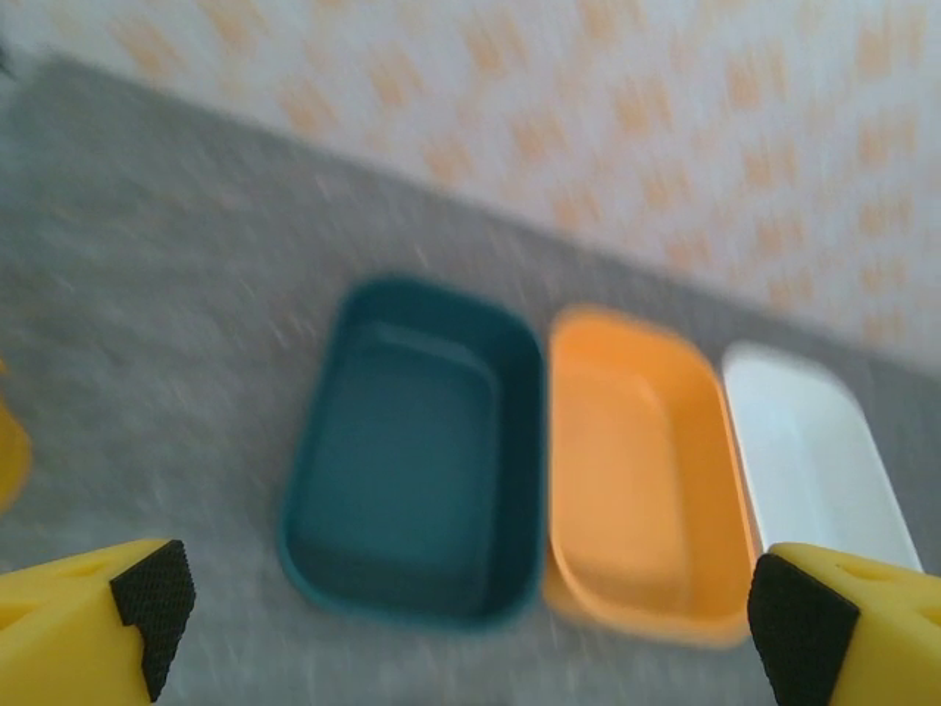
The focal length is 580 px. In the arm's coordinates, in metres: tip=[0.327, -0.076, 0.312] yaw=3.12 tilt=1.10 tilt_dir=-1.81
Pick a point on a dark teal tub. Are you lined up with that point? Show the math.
Dark teal tub: at (410, 449)
Spot straight below the gripper: (270, 696)
Offset right in the picture ≈ 0.073 m
Offset up in the picture ≈ 0.164 m
Picture right, in the arm's axes = (cos(yaw), sin(yaw)) = (cos(3.12), sin(3.12)) = (-1.000, 0.022)
Picture up, in the arm's axes = (-sin(yaw), cos(yaw)) = (-0.022, -1.000)
Move = offset right × picture right + offset up × picture up = 0.073 × (-1.000, 0.022) + 0.164 × (-0.022, -1.000) = (-0.077, -0.162) m
New position = tip + move = (0.327, -0.076) + (-0.077, -0.162) = (0.250, -0.238) m
Length of the move = √((-0.077)² + (-0.162)²) = 0.179 m
Lined up (within 0.02 m)? 0.179 ≥ 0.02, so no
